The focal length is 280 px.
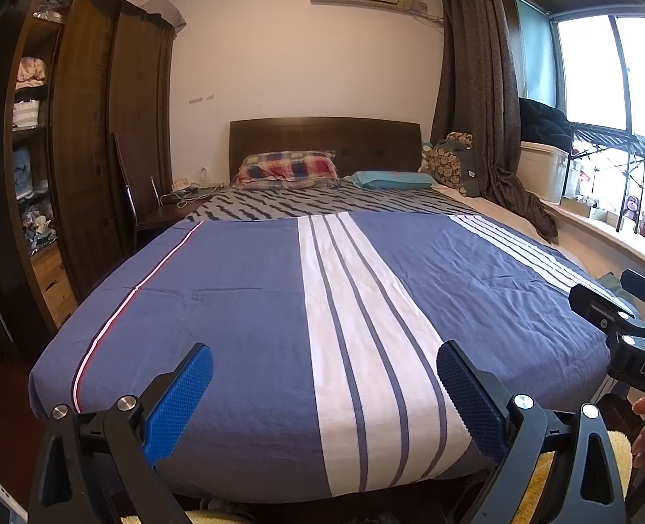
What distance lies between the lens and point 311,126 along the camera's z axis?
1882 mm

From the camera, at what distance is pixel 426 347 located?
0.37m

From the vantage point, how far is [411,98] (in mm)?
1874

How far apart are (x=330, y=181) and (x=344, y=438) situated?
1551mm

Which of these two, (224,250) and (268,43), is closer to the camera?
(224,250)

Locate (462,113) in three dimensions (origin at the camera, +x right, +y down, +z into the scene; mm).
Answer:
(1045, -1126, 1667)

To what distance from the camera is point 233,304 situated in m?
0.50

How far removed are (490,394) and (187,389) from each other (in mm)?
102

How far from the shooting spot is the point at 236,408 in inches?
11.40

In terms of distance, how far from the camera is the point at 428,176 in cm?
175.1

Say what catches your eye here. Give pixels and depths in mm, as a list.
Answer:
- bed (246, 319): 456 mm

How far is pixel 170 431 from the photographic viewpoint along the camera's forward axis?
0.217ft

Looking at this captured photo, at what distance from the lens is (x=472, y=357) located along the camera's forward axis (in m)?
0.35

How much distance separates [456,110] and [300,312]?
2.13m

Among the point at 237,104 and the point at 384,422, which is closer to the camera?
the point at 384,422

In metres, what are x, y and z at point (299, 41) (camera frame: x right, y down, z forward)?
(-0.186, -1.722, 1.648)

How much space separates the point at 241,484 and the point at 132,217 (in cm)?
158.0

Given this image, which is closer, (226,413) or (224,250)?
(226,413)
